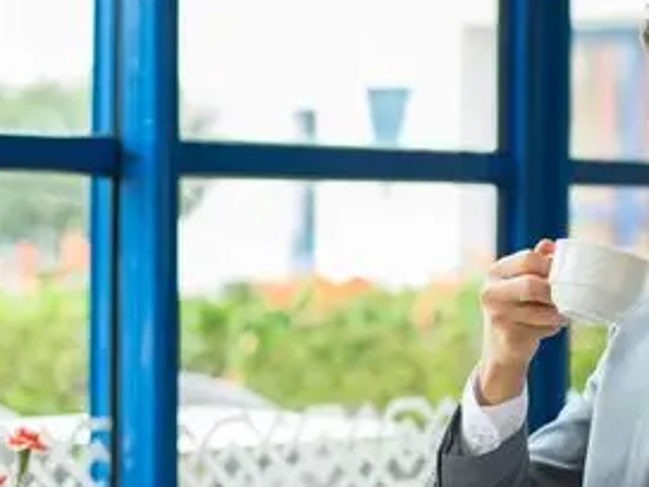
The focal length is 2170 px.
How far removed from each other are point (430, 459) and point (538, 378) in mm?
267

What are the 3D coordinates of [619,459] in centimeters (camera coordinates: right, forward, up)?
(31, 228, -23)

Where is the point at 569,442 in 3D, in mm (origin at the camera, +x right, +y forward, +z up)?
(274, 2417, -223)

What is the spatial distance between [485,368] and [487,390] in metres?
0.03

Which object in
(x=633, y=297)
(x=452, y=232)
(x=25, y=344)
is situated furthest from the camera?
(x=452, y=232)

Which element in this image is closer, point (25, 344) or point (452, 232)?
point (25, 344)

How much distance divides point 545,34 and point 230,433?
3.02 ft

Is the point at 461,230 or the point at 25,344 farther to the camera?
the point at 461,230

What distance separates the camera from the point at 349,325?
3.39 m

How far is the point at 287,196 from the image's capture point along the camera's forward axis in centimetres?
330

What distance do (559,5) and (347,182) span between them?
21.3 inches

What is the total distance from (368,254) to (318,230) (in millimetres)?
120

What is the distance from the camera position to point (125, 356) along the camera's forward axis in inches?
121

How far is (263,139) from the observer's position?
3.27 meters

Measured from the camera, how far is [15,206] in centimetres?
301

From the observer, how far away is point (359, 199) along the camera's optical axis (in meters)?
3.40

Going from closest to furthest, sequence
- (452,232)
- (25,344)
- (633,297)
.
(633,297), (25,344), (452,232)

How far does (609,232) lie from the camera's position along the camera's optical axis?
3.89 m

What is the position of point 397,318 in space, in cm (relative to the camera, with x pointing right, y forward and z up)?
(12, 347, -12)

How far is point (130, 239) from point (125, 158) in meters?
0.12

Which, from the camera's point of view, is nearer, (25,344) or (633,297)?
(633,297)

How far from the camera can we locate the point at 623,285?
199 cm

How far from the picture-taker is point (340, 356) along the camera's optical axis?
3.37m
